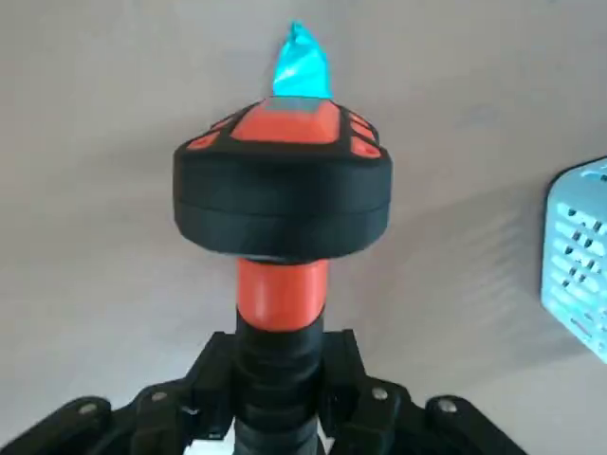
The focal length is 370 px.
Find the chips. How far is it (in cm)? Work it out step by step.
Position in the image: (301, 66)
Edge pixels: (277, 60), (327, 60)
Size in the image = 327 − 277 = 50 px
Physical size ≈ 3.1 cm
Distance = focal length × physical size / size in the image = 370 × 3.1 / 50 = 22.9 cm
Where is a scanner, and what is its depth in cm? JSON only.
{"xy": [283, 190], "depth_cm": 7.6}
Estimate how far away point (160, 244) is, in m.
0.300
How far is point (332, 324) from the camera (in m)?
0.370
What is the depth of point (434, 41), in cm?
28.0
